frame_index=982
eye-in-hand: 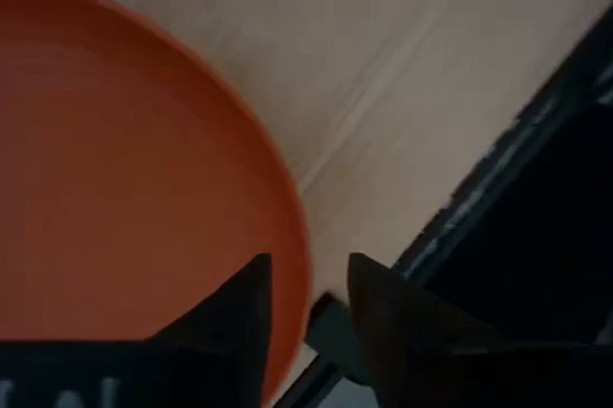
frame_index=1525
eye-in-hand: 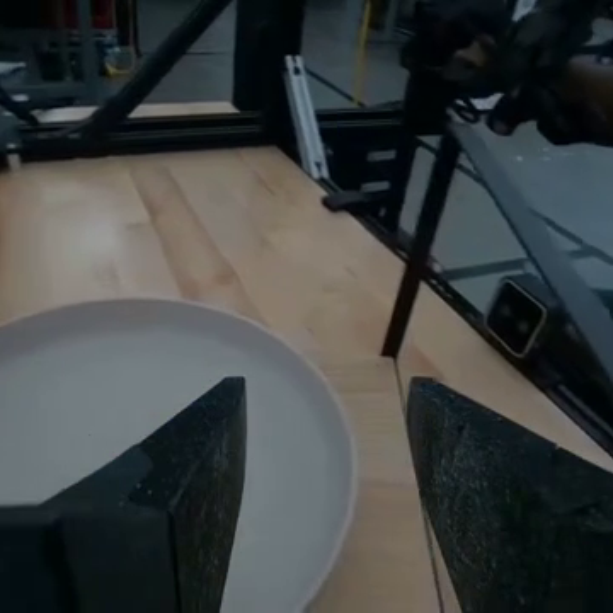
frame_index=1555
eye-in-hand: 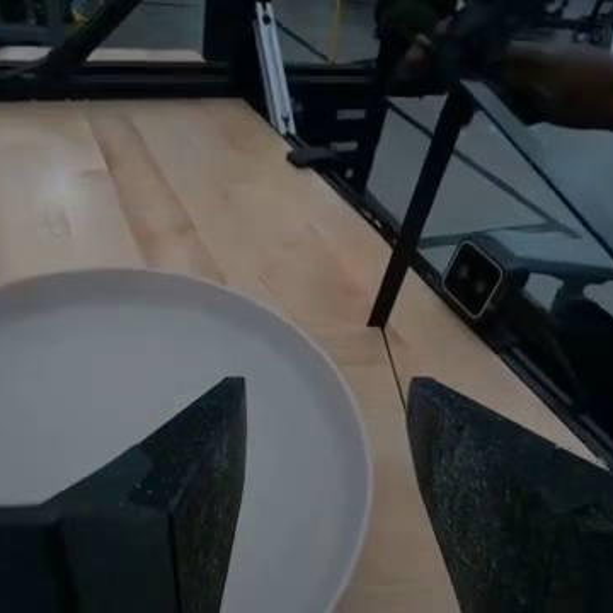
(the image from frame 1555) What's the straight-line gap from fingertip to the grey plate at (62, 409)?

7.5 inches

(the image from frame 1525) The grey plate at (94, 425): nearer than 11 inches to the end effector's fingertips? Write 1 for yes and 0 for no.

1

